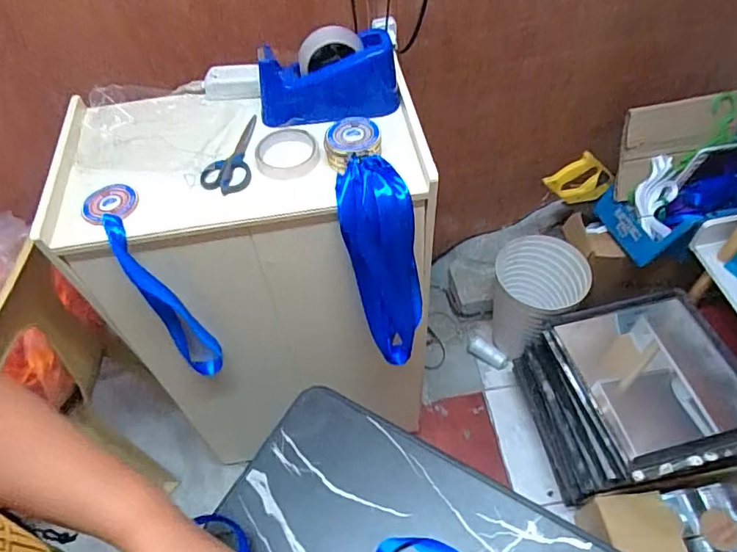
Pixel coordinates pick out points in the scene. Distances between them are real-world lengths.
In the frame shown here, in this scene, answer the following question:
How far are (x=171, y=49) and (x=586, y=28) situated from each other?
0.92m

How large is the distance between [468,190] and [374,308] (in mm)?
685

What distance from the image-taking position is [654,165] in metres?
1.17

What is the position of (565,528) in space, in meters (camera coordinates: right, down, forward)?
(0.211, 0.270, 0.551)

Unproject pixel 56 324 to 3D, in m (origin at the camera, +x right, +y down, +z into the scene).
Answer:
(-0.531, 0.083, 0.877)

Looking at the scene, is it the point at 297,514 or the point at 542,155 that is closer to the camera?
the point at 297,514

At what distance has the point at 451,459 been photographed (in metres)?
0.60

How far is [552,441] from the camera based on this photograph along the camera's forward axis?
3.875ft

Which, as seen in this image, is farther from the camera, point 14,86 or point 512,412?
point 512,412

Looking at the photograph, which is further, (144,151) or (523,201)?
(523,201)

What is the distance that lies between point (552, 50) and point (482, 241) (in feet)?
1.84

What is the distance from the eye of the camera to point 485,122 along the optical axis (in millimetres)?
1241

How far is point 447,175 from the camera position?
1342 millimetres

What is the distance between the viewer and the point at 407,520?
56.2cm

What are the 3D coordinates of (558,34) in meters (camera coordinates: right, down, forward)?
(0.419, -0.534, 1.137)

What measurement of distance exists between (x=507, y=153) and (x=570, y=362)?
21.84 inches

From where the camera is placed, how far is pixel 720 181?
1174mm

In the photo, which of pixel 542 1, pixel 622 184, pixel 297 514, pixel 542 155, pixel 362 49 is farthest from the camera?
pixel 542 155

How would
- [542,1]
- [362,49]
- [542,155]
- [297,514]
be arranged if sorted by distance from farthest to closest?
[542,155] > [542,1] > [362,49] > [297,514]

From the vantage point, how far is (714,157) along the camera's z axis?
1163 mm

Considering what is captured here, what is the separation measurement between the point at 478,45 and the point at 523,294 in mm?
608

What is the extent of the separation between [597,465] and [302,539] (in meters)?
0.71

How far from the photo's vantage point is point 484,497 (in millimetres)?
572
